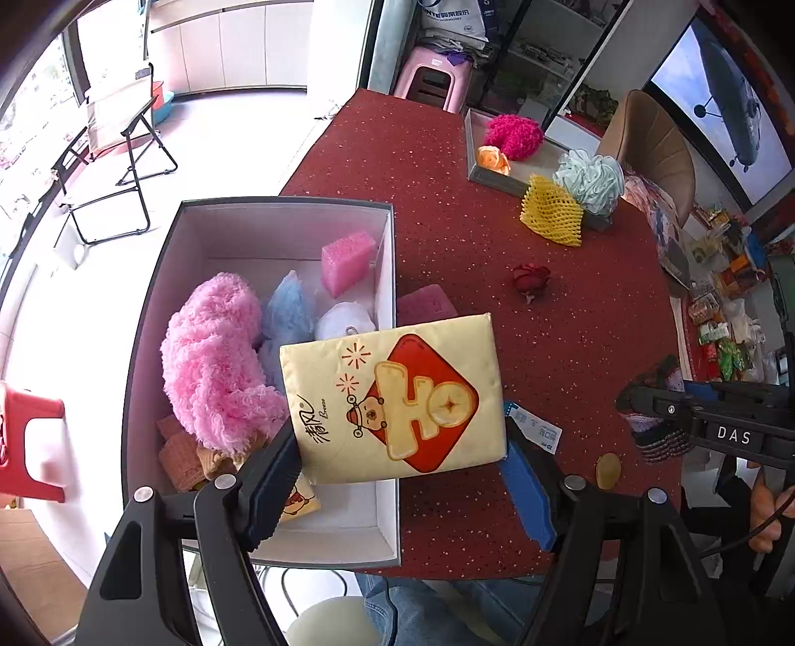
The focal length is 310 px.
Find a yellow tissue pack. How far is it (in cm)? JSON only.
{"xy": [401, 402], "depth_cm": 9.2}
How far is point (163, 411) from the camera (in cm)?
19.4
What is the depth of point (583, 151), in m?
0.36
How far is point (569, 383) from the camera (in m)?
0.33
